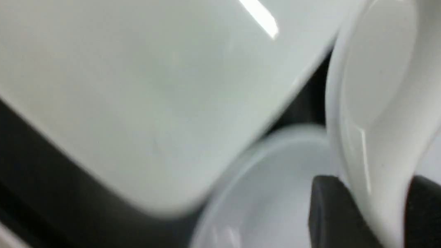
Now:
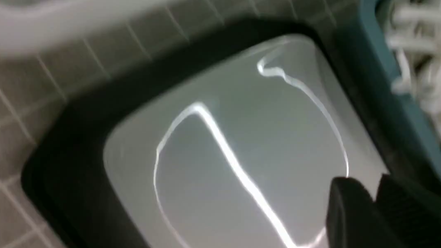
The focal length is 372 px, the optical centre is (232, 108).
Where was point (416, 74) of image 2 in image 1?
out of view
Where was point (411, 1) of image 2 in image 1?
out of view
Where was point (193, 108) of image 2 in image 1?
out of view
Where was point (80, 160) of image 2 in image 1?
out of view
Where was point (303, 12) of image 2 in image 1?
out of view
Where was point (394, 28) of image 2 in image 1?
out of view
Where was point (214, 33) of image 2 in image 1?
out of view
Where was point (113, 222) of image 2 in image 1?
out of view
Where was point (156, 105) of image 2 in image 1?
out of view
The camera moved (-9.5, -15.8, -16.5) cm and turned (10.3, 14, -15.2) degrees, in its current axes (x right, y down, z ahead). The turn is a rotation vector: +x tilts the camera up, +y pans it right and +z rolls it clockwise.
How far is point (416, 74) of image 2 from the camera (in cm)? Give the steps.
Match in image 1: out of view, so can't triangulate
Estimated depth ≈ 34.8 cm
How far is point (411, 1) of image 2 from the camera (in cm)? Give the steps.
Match in image 1: out of view, so can't triangulate
Estimated depth ≈ 36.3 cm
